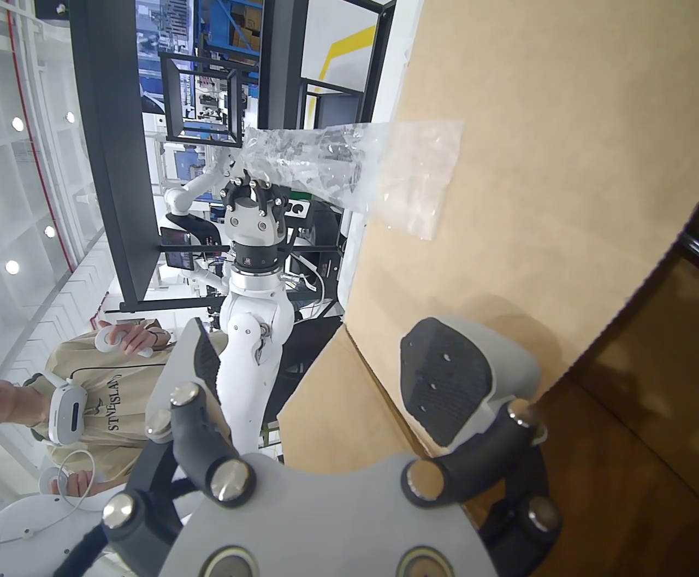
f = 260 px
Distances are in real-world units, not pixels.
the spot at pixel (230,221) distance from the spot at pixel (174,123):
115.9 cm
nearer the camera, the spot at pixel (418,355) or the spot at pixel (174,123):
The spot at pixel (418,355)
est. distance the spot at pixel (614,372) to the spot at pixel (528,495):
17.2 cm
the spot at pixel (554,406) → the spot at pixel (230,344) length:
36.6 cm
more remote of the spot at pixel (614,372) and the spot at pixel (230,344):
The spot at pixel (230,344)
which farther the spot at pixel (230,221) or the spot at pixel (554,406):
The spot at pixel (230,221)
depth of the spot at pixel (528,495):
6.2 cm
